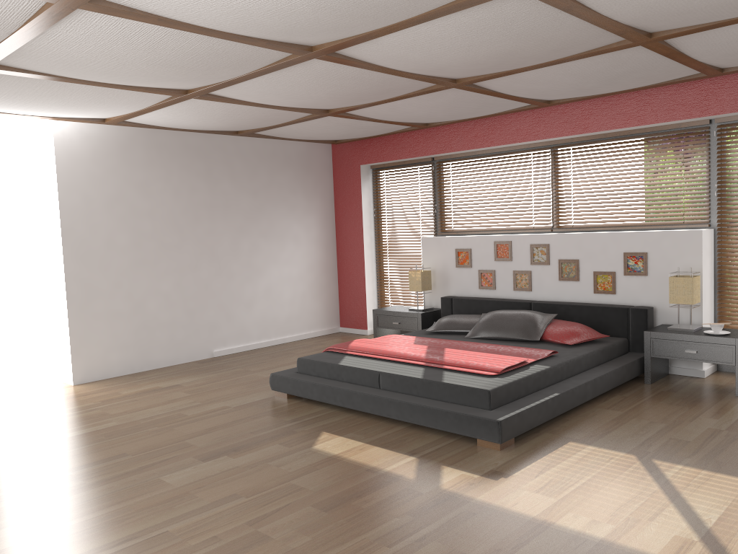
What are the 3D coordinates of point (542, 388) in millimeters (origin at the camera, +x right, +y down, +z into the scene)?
(1184, 760, 4365)

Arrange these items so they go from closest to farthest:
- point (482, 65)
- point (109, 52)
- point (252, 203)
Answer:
point (109, 52)
point (482, 65)
point (252, 203)

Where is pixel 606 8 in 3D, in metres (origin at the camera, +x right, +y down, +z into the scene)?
(1.17, -1.33, 3.16)

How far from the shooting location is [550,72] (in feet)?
14.6

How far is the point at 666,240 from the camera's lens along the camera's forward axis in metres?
5.31

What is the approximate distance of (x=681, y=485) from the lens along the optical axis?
315 centimetres

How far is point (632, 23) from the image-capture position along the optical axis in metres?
3.46

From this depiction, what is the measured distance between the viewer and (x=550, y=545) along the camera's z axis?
8.61ft

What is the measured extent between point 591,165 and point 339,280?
353cm

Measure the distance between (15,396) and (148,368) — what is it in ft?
3.99

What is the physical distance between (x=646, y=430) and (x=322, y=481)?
206 centimetres

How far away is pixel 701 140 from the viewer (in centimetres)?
533

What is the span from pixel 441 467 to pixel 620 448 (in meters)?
1.07

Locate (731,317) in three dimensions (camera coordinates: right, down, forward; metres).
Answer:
(3.00, 0.34, 5.28)

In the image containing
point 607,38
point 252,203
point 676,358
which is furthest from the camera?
point 252,203

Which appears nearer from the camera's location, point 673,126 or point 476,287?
point 673,126

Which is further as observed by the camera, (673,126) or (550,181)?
(550,181)

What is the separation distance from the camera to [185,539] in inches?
111

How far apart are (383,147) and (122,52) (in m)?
4.37

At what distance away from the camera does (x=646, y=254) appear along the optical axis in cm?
543

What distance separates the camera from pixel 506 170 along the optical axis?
663 cm

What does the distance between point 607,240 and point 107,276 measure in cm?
464

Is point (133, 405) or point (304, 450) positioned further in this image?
point (133, 405)
